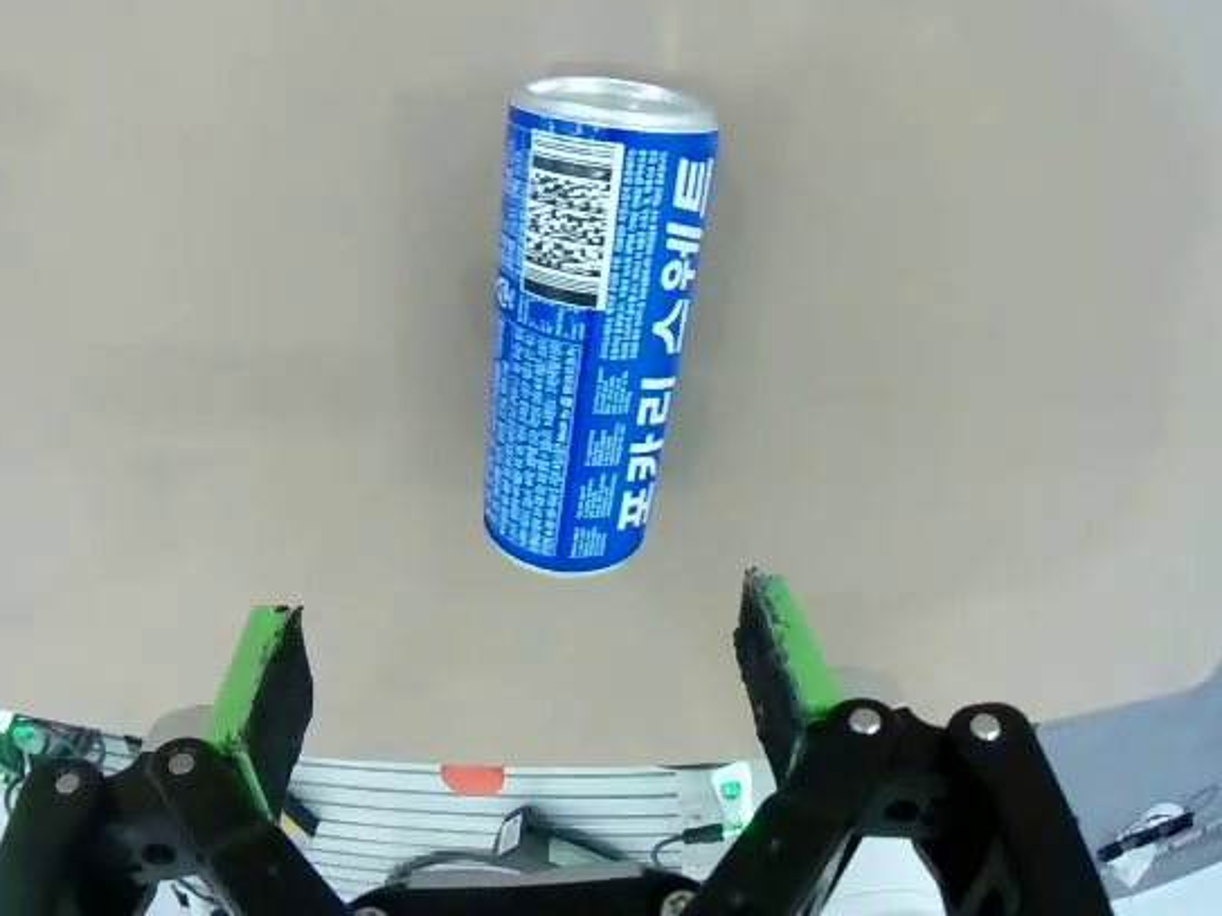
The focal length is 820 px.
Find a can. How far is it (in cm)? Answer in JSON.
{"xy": [611, 156], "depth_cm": 17.4}
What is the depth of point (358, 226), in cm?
24.1
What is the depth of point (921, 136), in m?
0.205
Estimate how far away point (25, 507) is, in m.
0.324
